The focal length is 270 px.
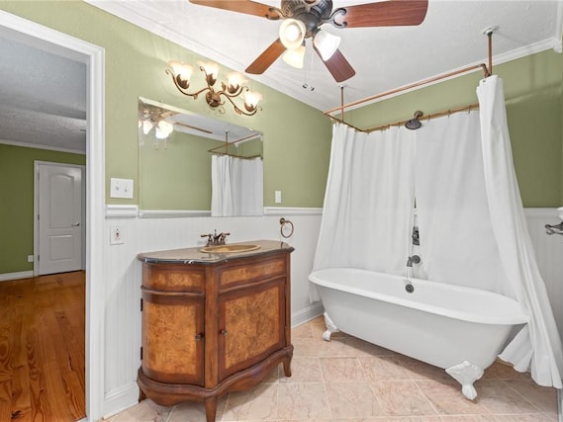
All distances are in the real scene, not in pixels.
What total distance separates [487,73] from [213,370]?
8.63 ft

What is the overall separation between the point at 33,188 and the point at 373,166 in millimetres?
5705

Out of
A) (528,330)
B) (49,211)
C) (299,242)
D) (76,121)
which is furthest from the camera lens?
(49,211)

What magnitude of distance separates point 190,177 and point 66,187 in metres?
4.68

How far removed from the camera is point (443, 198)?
91.5 inches

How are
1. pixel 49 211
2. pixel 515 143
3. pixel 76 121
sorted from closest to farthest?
pixel 515 143 → pixel 76 121 → pixel 49 211

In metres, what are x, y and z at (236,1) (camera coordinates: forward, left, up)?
(1.20, 0.19, 0.92)

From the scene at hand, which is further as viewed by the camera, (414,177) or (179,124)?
(414,177)

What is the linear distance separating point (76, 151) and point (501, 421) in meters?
6.88

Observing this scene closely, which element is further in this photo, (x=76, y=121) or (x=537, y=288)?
(x=76, y=121)

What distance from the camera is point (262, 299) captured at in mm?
1777

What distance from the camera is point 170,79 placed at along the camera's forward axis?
6.36 ft

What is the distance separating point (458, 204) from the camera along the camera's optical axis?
224 centimetres

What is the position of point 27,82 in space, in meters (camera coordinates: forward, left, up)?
(2.65, 2.39, 1.21)

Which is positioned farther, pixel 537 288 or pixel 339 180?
pixel 339 180

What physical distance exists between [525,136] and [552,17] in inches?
31.1

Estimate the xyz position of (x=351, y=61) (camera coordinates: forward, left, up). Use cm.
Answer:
(224, -59, 125)

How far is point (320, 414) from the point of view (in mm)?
1578

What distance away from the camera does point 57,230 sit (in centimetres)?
518

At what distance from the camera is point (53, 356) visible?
2284 mm

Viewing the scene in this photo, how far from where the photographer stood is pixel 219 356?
154cm

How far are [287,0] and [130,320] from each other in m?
1.97

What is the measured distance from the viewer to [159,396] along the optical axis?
1.53 meters
